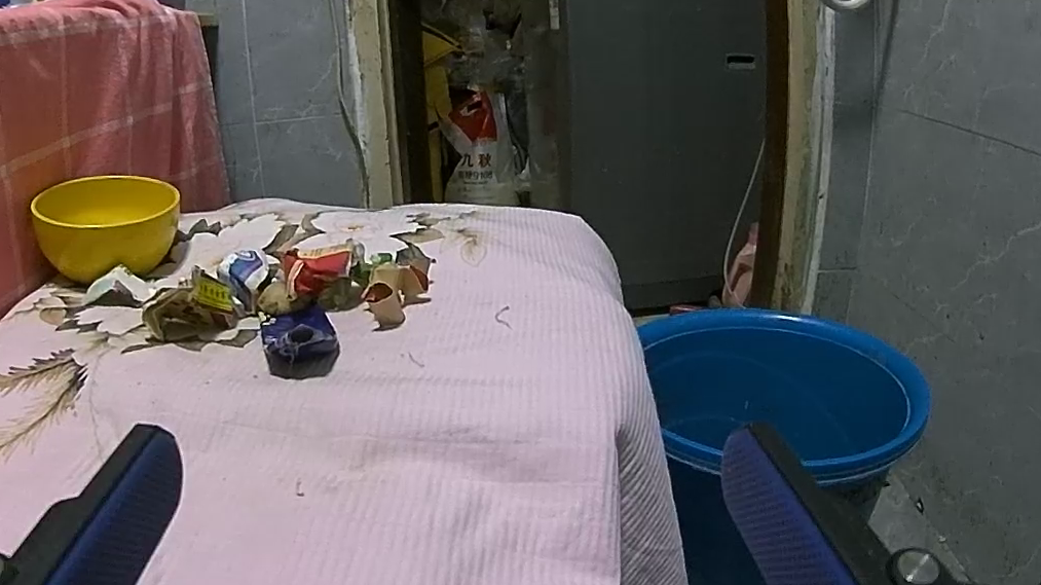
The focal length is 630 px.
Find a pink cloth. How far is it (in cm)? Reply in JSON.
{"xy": [354, 526], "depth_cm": 24.1}
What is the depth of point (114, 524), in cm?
8.0
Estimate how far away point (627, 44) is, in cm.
122.2
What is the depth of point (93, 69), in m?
0.55
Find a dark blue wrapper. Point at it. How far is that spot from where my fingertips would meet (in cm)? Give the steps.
Where the fingertips would meet: at (448, 428), depth ~ 12.9 cm
Dark blue wrapper: at (299, 343), depth ~ 34.7 cm
Forward = object depth - fingertip depth = 34.7 - 12.9 = 21.8 cm
Right of the fingertips ~ -8.2 cm
Down from the fingertips ~ 1.4 cm
Distance = sqrt(forward**2 + right**2 + down**2) = sqrt(21.8**2 + (-8.2)**2 + 1.4**2) = 23.3 cm
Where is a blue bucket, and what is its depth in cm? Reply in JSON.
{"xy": [785, 382], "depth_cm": 53.8}
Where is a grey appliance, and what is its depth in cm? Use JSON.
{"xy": [646, 115], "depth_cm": 127.2}
